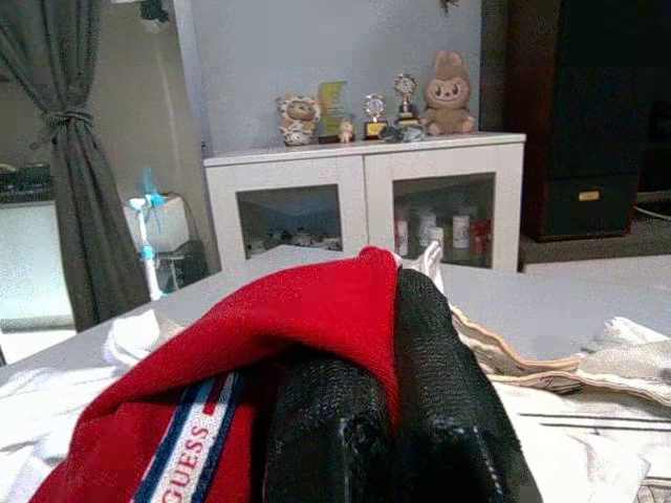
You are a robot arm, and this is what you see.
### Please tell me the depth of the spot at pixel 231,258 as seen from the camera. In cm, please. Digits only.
106.0

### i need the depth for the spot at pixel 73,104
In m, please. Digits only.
1.198

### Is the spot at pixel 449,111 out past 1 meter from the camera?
Yes

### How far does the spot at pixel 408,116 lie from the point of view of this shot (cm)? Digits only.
127.2

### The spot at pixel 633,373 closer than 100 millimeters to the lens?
No

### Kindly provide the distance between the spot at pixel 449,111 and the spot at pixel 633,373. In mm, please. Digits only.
1075

